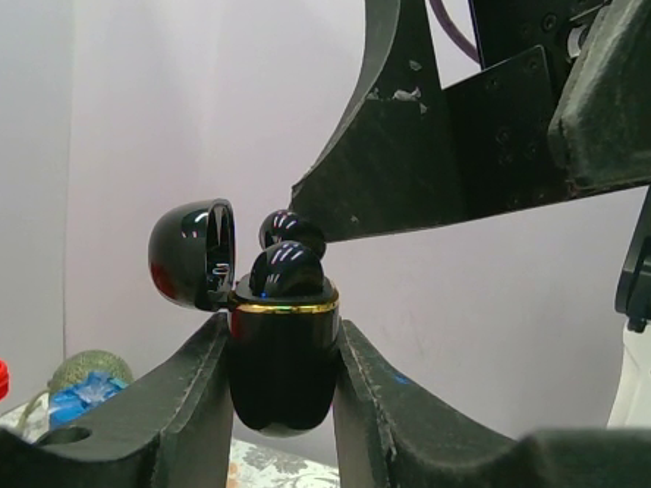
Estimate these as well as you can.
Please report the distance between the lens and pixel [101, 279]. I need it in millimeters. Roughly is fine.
924

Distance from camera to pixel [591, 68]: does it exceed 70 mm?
yes

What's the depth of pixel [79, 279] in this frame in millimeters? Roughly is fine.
937

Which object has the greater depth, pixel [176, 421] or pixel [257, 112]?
pixel [257, 112]

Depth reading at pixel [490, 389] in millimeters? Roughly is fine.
770

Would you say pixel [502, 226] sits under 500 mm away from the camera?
no

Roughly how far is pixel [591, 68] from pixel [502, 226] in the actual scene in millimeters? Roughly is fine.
653

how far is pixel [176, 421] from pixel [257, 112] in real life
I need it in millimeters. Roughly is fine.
755

